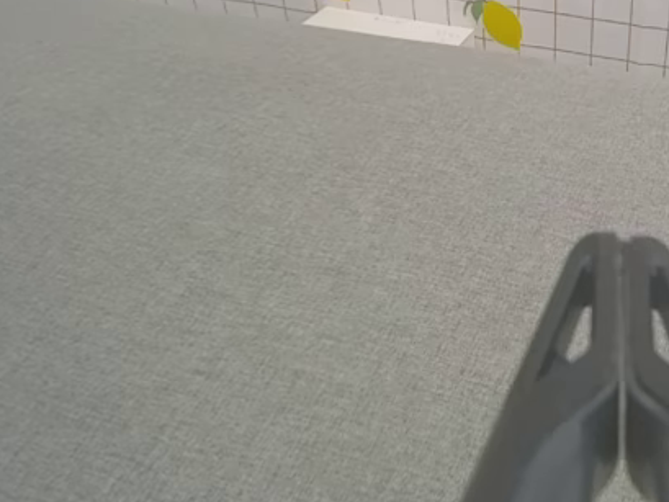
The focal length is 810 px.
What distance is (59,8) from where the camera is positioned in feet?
2.040

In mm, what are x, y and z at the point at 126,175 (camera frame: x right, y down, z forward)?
(-91, -36, 420)

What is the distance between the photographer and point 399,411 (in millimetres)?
286

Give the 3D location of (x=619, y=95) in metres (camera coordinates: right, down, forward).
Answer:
(0.158, -0.088, 0.437)

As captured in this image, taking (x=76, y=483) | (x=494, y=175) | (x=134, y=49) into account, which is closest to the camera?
(x=76, y=483)

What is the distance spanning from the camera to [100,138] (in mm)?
450

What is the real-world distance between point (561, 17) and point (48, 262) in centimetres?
75.1

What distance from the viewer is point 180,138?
44.1 cm

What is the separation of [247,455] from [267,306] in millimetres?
66

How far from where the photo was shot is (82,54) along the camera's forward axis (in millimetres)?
539

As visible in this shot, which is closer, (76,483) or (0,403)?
(76,483)

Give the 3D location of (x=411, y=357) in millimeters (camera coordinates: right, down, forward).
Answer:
(28, 39, 303)

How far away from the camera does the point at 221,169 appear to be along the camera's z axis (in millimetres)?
414

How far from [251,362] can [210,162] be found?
0.446 ft

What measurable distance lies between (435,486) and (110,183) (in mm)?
226

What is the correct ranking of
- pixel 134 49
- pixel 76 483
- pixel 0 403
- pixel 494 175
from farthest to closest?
1. pixel 134 49
2. pixel 494 175
3. pixel 0 403
4. pixel 76 483

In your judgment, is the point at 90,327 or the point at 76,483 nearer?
the point at 76,483

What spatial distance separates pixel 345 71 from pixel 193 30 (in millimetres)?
124

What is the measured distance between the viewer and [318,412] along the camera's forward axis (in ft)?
0.963

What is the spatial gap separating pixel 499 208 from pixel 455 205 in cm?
2.0

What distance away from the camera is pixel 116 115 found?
1.528ft

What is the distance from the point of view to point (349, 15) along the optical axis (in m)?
1.098
